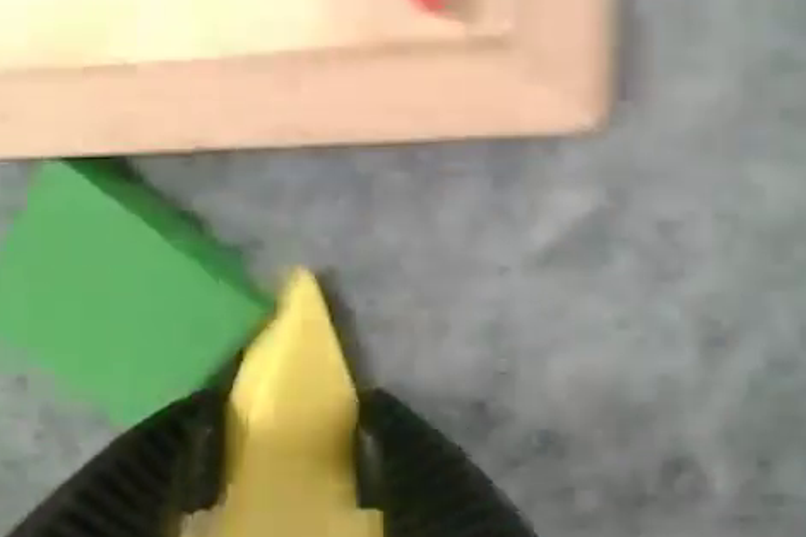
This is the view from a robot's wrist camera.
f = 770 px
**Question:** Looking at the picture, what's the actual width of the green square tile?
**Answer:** 3.7 cm.

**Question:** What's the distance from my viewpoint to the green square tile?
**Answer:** 11.9 cm.

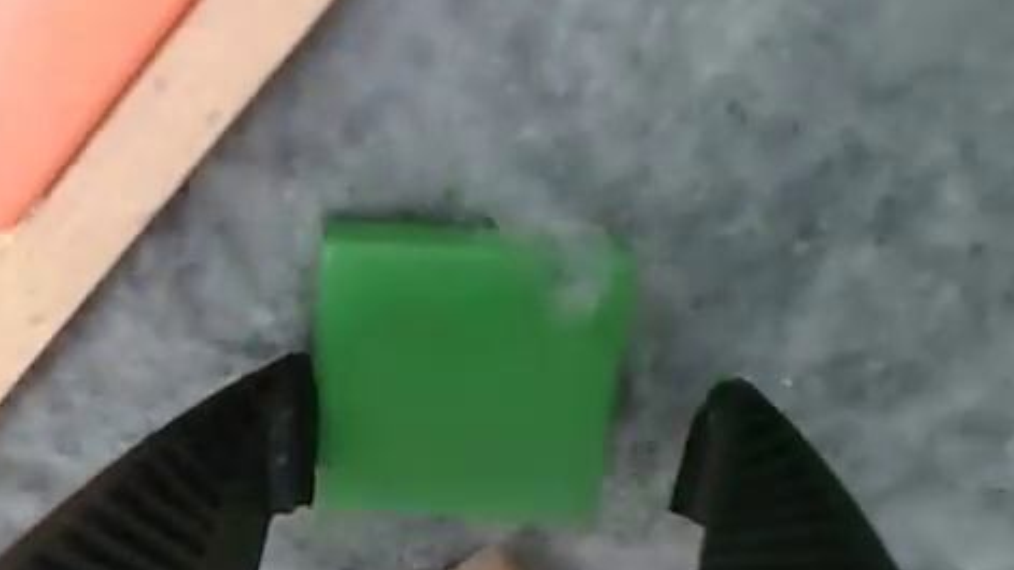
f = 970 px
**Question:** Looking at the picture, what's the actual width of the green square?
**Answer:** 3.6 cm.

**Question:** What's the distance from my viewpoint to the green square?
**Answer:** 11.4 cm.

